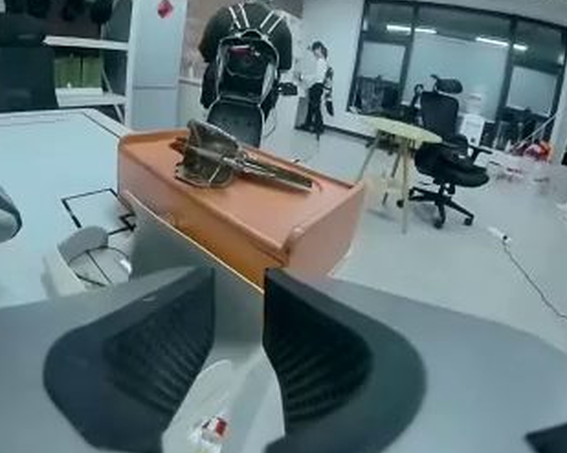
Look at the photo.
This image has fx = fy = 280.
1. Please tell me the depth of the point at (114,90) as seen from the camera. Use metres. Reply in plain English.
The distance from the camera to the point at (114,90) comes out to 1.77 meters.
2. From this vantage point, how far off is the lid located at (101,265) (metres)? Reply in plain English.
In this image, the depth of the lid located at (101,265) is roughly 0.21 meters.
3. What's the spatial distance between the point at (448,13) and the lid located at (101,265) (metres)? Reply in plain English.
A string stretched from the point at (448,13) to the lid located at (101,265) would measure 5.28 meters.
